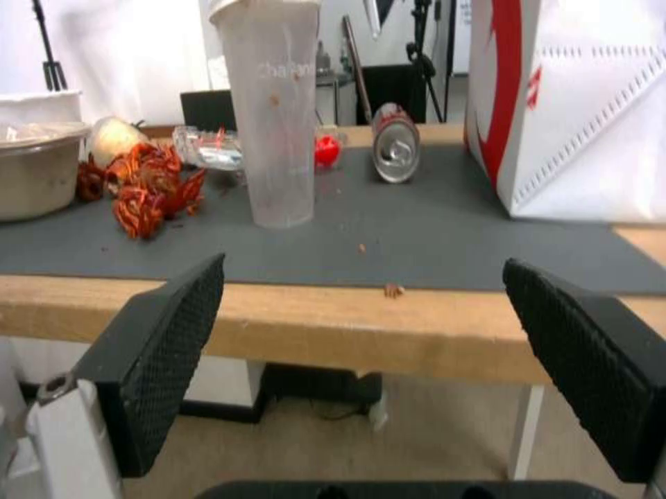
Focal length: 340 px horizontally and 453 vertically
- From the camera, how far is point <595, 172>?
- 25.7 centimetres
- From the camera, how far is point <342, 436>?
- 110.0 centimetres
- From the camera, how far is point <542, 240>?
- 24.8 centimetres
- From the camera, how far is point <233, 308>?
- 20.1 centimetres
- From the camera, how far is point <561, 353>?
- 9.3 centimetres
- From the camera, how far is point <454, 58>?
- 243.9 centimetres
